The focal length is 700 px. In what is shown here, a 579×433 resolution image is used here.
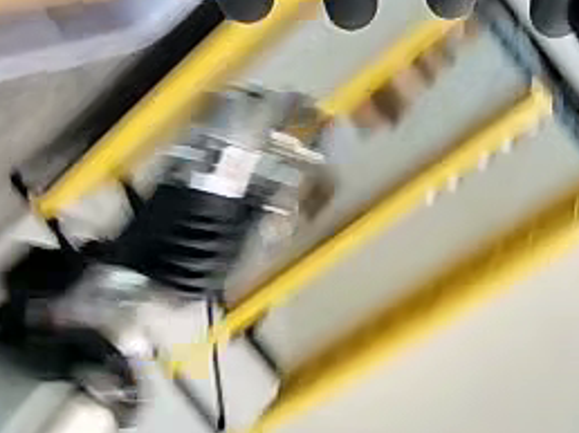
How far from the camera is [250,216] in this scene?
0.358m

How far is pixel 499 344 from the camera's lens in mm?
2043

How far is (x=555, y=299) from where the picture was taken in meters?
1.938

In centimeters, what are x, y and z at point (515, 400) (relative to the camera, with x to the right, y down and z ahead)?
(68.7, 56.0, 210.4)

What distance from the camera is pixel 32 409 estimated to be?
31.4cm

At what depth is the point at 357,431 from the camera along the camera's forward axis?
2317 mm

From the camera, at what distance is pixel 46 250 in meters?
0.360

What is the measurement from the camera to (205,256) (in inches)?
13.93

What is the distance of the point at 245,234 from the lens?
35.8 centimetres

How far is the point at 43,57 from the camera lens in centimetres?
64.1

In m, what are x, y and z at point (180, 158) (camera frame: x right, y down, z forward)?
(-0.052, -0.029, 0.353)

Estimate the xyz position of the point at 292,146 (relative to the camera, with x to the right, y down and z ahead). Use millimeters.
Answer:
(2, -37, 372)
